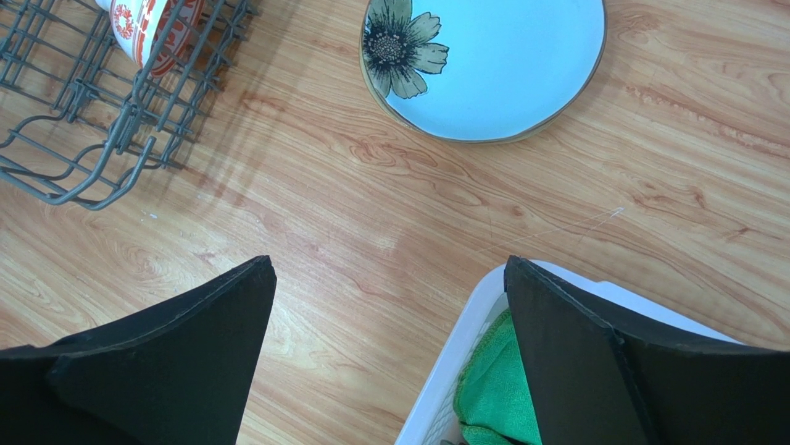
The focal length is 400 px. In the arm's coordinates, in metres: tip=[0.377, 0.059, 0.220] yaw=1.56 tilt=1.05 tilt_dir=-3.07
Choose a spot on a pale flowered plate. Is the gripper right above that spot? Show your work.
Pale flowered plate: pixel (478, 67)
Spot straight below the gripper: (423, 279)
Error right in the picture: about 0.052 m
Error up in the picture: about 0.177 m
Picture right, in the arm's axes = (cos(yaw), sin(yaw)) = (cos(1.56), sin(1.56)) = (0.011, 1.000)
Picture up, in the arm's axes = (-sin(yaw), cos(yaw)) = (-1.000, 0.011)
Move = error right * picture right + error up * picture up = 0.052 * (0.011, 1.000) + 0.177 * (-1.000, 0.011) = (-0.176, 0.054) m
Goal = tip + move = (0.377, 0.059) + (-0.176, 0.054) = (0.201, 0.113) m
Distance to move = sqrt((-0.176)^2 + 0.054^2) = 0.184 m
Lined up (within 0.02 m)? 0.184 >= 0.02, so no
